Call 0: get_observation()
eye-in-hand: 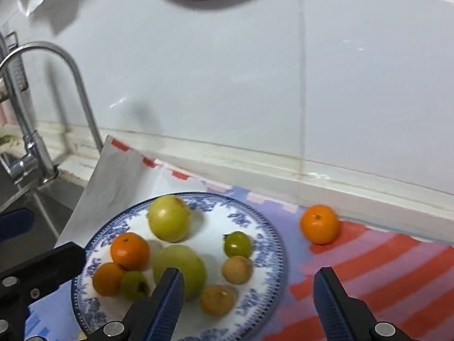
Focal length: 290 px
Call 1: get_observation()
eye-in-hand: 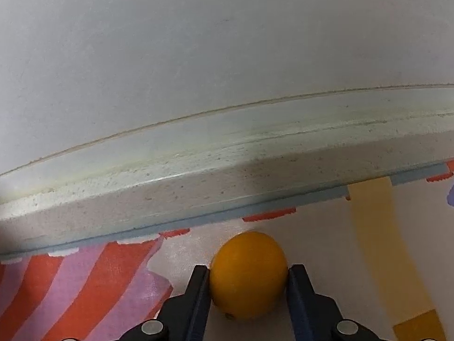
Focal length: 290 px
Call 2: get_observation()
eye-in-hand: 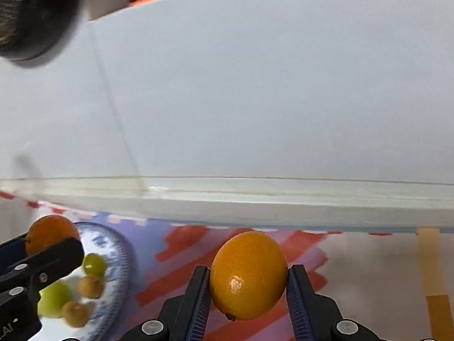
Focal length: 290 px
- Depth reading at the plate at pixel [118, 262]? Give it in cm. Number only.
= 29
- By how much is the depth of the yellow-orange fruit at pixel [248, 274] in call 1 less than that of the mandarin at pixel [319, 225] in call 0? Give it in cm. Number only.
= 17
